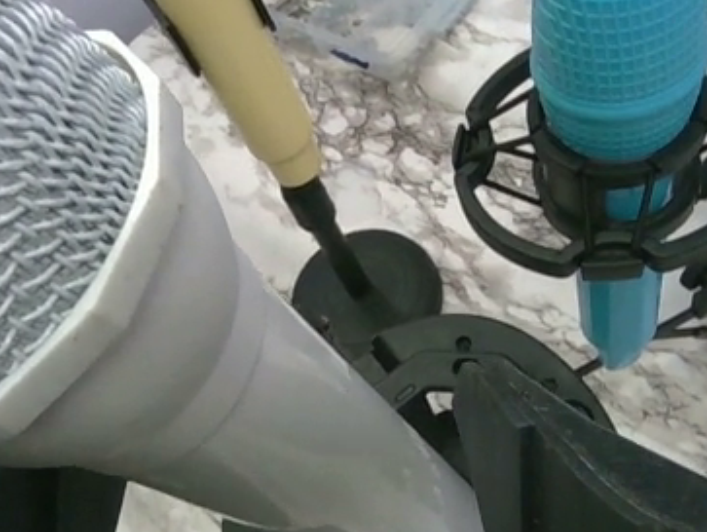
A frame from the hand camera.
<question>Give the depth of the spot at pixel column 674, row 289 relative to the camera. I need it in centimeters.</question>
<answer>49.1 cm.</answer>
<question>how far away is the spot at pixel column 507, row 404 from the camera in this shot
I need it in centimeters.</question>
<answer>11.4 cm.</answer>
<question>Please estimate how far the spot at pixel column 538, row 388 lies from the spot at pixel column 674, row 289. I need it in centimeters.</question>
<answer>41.0 cm.</answer>
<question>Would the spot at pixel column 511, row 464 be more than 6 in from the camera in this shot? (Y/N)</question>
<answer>N.</answer>
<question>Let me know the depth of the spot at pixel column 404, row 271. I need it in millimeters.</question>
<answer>542 mm.</answer>
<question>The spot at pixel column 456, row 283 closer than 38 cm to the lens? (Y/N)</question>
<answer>N.</answer>
